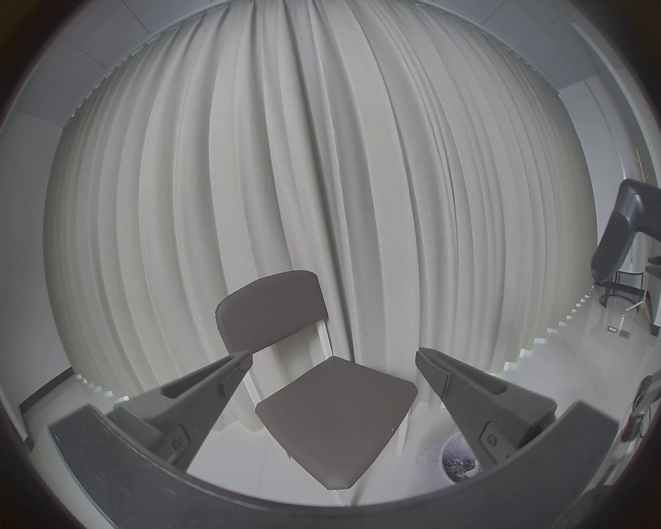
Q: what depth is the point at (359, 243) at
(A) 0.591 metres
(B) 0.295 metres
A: A
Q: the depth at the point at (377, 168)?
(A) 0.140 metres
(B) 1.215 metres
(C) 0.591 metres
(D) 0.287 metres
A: C
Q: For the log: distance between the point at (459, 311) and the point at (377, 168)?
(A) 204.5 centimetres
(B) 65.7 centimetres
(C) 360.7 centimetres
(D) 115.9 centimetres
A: B
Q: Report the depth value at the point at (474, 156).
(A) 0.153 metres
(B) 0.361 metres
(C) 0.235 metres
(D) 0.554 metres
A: D
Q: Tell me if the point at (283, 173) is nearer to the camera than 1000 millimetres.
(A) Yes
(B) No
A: A
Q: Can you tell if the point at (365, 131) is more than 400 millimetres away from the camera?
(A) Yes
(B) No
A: A
